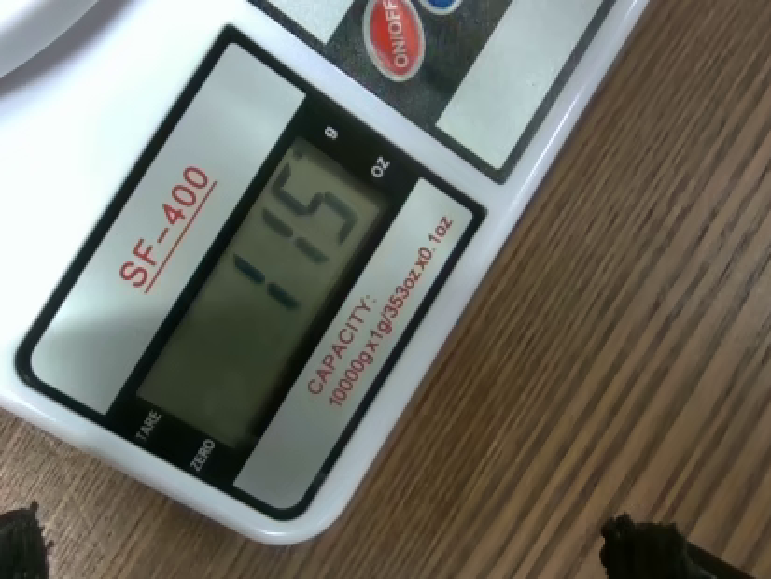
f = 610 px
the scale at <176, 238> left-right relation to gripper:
left
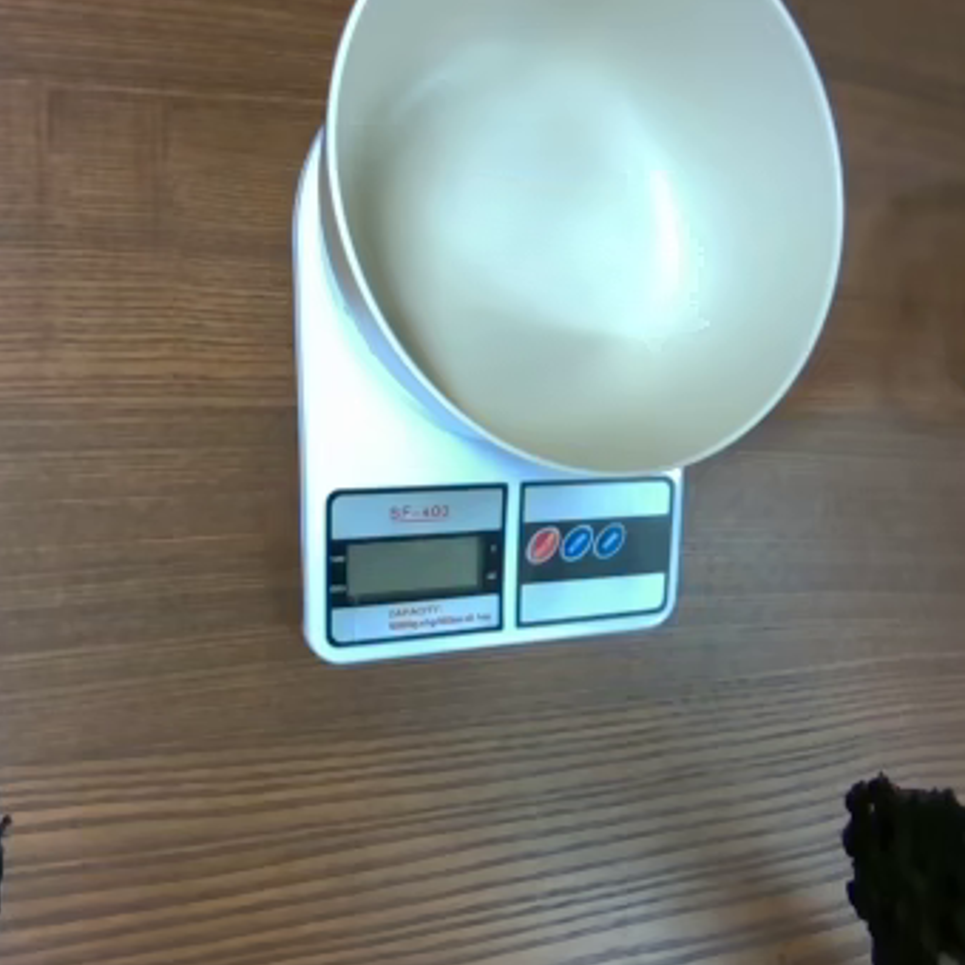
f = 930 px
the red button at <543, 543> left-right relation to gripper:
right
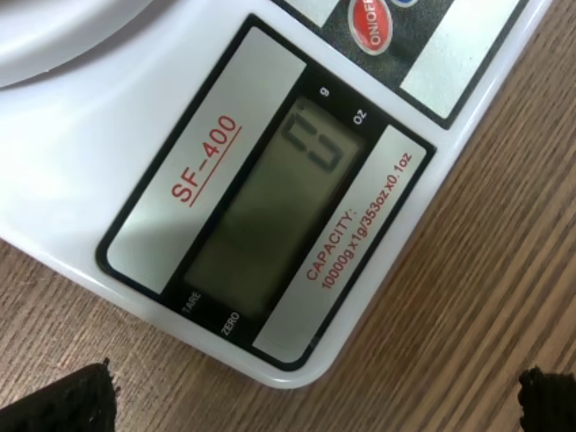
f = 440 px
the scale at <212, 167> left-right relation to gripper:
left
